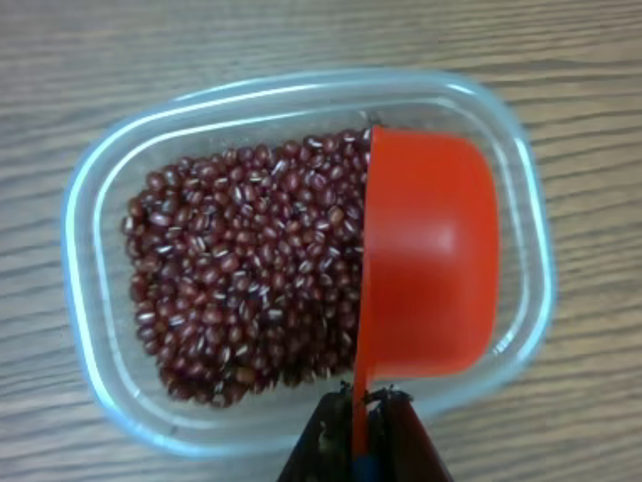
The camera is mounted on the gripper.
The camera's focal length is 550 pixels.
Question: The point at 550,454 is how far from the camera? Answer in mm.
Answer: 259 mm

Question: how far away is the point at 243,289 from the point at 550,454
Answer in mm.
Answer: 172 mm

Question: The point at 230,267 — depth? Answer in mm.
Answer: 209 mm

Question: What's the depth to the point at 617,154? Answer in mm.
Answer: 266 mm

Question: Measure how far the point at 617,154 and the point at 245,287 are from each other. Answer in mm.
Answer: 199 mm

Question: Now find how far the point at 230,267 is from the point at 605,477. Answer in mm.
Answer: 212 mm

Question: Give me the depth of the point at 245,287. Answer in mm.
Answer: 210 mm

